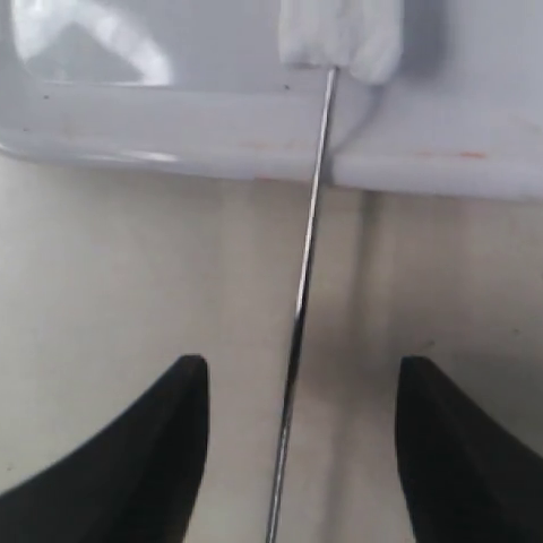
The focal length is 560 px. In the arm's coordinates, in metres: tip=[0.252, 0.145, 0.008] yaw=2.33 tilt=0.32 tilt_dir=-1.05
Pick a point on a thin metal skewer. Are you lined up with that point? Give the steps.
Thin metal skewer: at (298, 334)
Spot straight below the gripper: (337, 342)
Gap right in the picture ~ -0.011 m
Gap up in the picture ~ 0.000 m
Picture right, in the arm's axes = (cos(yaw), sin(yaw)) = (cos(2.33), sin(2.33)) = (-0.688, 0.725)
Picture up, in the arm's axes = (-sin(yaw), cos(yaw)) = (-0.725, -0.688)
Move = gap right * picture right + gap up * picture up = -0.011 * (-0.688, 0.725) + 0.000 * (-0.725, -0.688) = (0.008, -0.008) m
Target = tip + move = (0.252, 0.145) + (0.008, -0.008) = (0.260, 0.137) m
Length of the move = sqrt(0.008**2 + (-0.008)**2) = 0.011 m
Lined up (within 0.02 m)? 0.011 < 0.02, so yes
